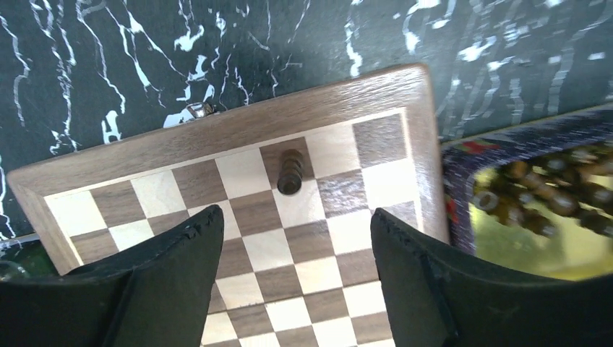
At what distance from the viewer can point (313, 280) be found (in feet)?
0.764

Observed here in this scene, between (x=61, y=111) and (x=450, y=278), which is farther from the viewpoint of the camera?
(x=61, y=111)

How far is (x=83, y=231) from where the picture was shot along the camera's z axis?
8.79 inches

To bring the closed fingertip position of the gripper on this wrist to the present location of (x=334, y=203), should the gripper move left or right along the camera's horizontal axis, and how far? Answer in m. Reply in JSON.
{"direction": "right", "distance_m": 0.025}

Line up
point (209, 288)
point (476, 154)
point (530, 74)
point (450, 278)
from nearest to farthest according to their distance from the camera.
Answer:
point (450, 278), point (209, 288), point (476, 154), point (530, 74)

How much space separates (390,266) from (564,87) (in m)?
0.200

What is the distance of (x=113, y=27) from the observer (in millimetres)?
204

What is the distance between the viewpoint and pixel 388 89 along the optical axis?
0.190m

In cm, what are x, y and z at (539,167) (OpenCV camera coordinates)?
(15.9, -0.6, 20.6)

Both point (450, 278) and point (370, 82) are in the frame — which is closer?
point (450, 278)

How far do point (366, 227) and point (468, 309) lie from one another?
0.157 metres

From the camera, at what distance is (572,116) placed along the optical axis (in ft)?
0.686

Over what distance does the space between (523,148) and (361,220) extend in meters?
0.106

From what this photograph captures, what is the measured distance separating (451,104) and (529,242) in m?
0.130

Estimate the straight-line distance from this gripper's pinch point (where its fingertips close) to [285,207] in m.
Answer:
0.066

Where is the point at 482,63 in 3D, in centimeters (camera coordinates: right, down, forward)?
(12.2, -7.6, 20.8)

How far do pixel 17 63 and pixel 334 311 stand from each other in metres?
0.287

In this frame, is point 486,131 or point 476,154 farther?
point 486,131

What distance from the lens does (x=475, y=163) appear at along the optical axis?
7.09 inches

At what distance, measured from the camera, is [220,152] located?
0.670 ft

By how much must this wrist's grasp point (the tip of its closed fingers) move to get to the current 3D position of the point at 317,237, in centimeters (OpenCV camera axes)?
(1.4, 2.5, 7.2)

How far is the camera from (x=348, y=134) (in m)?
0.199

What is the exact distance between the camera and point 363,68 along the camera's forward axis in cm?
21.0

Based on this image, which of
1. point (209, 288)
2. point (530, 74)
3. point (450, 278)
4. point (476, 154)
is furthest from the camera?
point (530, 74)

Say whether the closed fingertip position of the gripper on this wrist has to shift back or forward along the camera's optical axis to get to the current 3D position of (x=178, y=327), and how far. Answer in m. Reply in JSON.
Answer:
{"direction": "back", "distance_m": 0.054}

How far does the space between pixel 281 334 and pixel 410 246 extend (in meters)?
0.193

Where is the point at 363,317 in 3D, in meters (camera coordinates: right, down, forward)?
(0.049, 0.110, 0.243)
